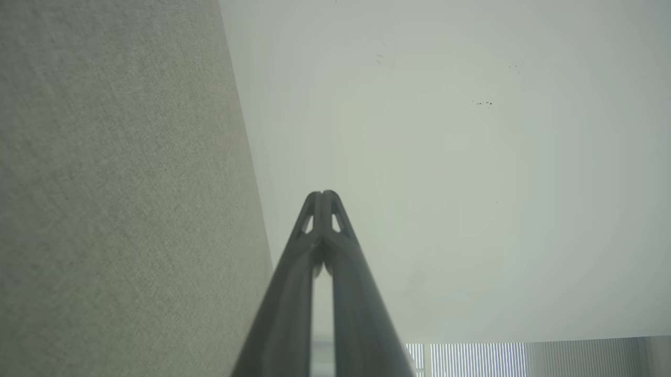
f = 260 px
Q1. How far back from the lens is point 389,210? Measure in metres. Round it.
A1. 0.79 metres.

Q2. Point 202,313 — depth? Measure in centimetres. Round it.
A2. 26 centimetres.

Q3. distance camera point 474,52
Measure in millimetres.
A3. 553 millimetres.

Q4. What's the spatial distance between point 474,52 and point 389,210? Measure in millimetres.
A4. 462 millimetres.

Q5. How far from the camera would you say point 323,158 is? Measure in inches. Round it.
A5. 27 inches.

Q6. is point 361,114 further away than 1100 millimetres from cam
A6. Nope.

